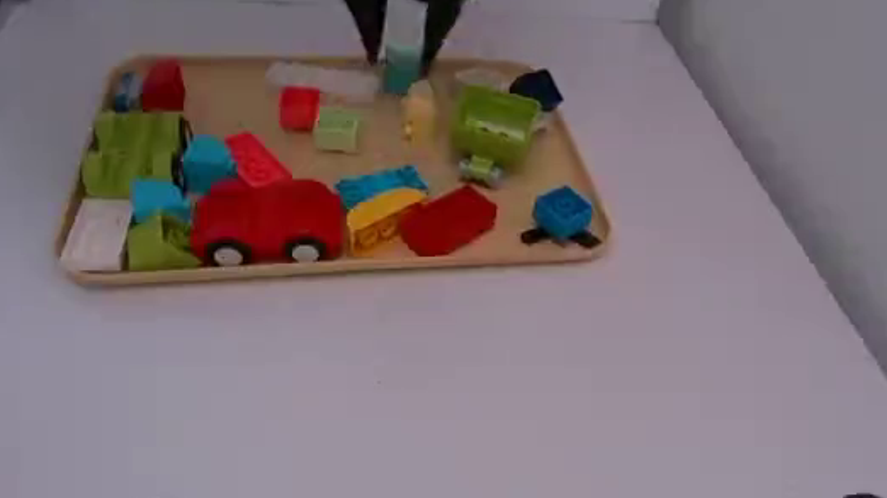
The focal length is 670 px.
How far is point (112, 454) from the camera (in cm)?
34.5
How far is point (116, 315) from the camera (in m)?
0.403
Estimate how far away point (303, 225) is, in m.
0.432
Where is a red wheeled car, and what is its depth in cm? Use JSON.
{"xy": [289, 220], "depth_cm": 43.5}
